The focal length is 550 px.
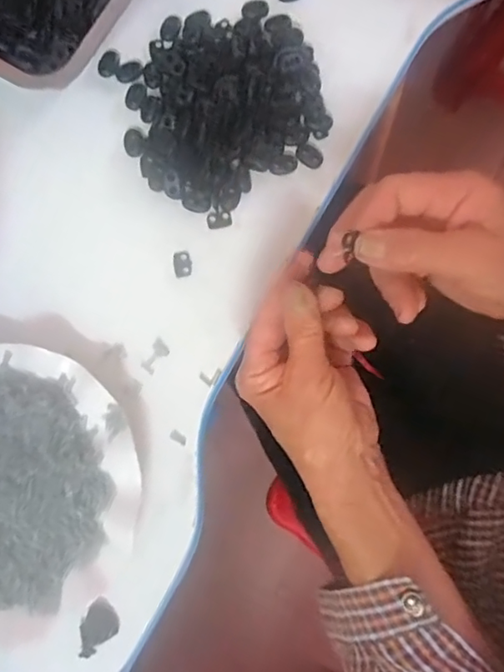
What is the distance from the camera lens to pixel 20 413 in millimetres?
360

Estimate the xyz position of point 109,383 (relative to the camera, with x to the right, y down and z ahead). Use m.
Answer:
(-0.103, 0.033, 0.396)

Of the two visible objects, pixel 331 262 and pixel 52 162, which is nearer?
pixel 331 262

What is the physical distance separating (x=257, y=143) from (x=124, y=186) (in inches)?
4.21

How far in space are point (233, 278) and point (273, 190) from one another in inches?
2.93

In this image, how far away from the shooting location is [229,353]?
40.2 centimetres

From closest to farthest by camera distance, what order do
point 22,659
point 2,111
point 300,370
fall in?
point 300,370 → point 22,659 → point 2,111

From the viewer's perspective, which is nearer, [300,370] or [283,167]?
[300,370]

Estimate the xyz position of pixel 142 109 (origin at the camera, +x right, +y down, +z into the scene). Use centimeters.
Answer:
(-8.6, -17.9, 41.3)

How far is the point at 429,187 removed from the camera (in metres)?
0.303

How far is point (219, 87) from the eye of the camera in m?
0.403

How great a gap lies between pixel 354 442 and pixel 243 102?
259 mm

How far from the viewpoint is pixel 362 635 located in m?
0.343

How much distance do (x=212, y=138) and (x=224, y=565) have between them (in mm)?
907

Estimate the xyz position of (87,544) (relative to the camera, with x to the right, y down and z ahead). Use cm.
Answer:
(-10.7, 13.2, 36.5)

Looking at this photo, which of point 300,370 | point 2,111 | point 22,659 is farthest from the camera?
point 2,111

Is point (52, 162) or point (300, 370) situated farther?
point (52, 162)

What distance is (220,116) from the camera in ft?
1.321

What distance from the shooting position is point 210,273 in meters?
0.408

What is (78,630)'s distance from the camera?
1.226 ft

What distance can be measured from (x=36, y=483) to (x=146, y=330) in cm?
12.4

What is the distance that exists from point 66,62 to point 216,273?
0.621ft

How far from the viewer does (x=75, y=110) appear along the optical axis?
0.408m
